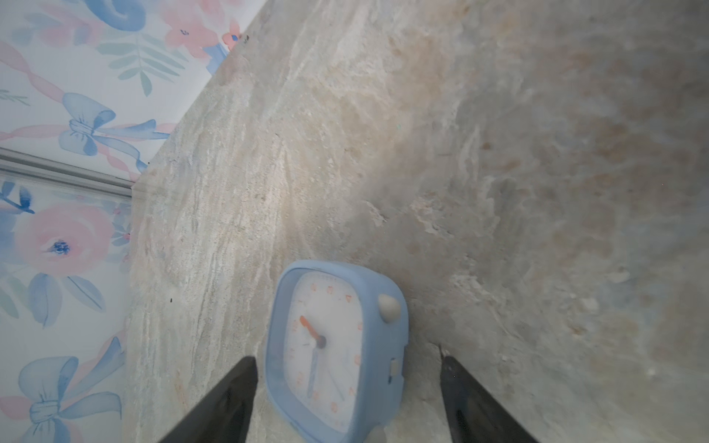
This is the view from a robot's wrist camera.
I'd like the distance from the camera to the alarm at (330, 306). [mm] Close to 156 mm.
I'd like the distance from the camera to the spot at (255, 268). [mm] Close to 253 mm.
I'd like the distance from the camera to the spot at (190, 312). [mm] Close to 314 mm.
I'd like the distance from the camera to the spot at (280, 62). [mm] Close to 284 mm.
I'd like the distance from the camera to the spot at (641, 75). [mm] Close to 116 mm.
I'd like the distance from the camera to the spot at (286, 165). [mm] Close to 251 mm.
